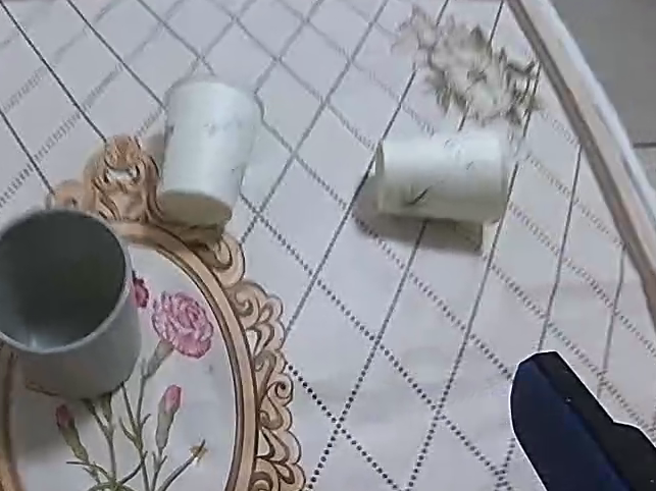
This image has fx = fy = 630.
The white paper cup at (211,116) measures 58 mm across.
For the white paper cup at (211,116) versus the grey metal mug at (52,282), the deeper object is the white paper cup.
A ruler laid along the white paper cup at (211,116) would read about 100 mm.
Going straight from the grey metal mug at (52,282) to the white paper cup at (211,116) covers 154 mm.
